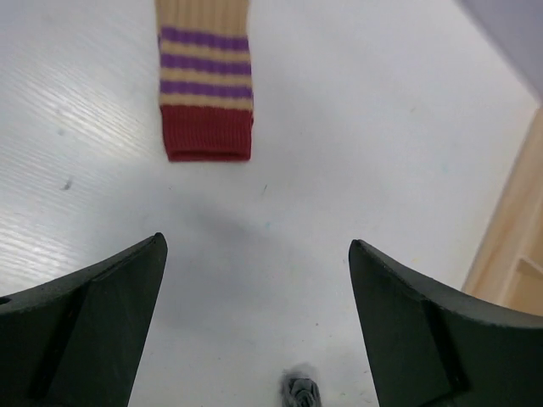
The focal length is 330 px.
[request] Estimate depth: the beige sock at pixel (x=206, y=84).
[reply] roughly 11.0 in
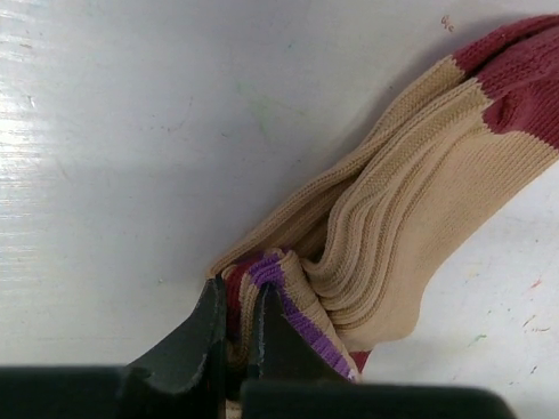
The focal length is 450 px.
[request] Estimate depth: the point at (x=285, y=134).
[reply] roughly 5.6 in
